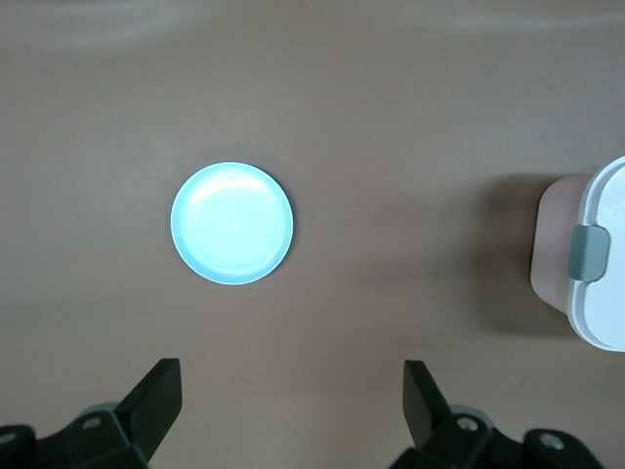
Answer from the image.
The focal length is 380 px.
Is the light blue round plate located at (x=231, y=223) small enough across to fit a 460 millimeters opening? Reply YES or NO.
YES.
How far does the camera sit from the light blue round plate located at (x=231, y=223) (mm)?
Around 585 millimeters.
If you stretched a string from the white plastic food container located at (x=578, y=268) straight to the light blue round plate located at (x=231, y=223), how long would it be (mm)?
Around 466 millimeters.
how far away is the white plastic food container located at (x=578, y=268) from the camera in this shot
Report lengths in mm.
Around 442 millimeters.
